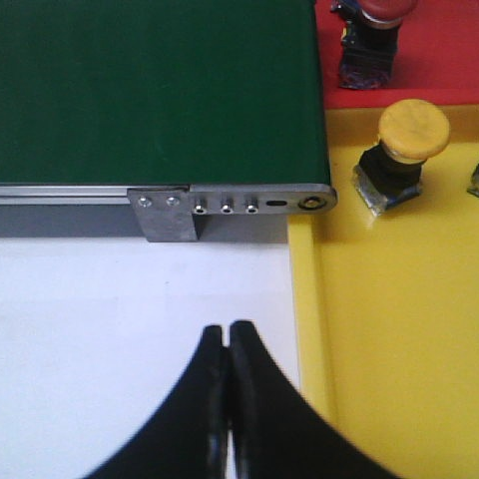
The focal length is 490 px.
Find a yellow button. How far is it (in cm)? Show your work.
Pixel: (412, 125)
Edge pixels: (384, 144), (443, 114)
Size in pixels = √((443 - 384)² + (144 - 114)²) = 66 px
Actual size ≈ 3.8 cm
Distance = focal length · actual size / size in pixels = 490 · 3.8 / 66 = 28.2 cm
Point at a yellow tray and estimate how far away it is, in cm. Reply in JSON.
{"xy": [421, 298], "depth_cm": 30.8}
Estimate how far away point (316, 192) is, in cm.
26.6
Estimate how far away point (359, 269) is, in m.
0.318
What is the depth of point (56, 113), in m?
0.294
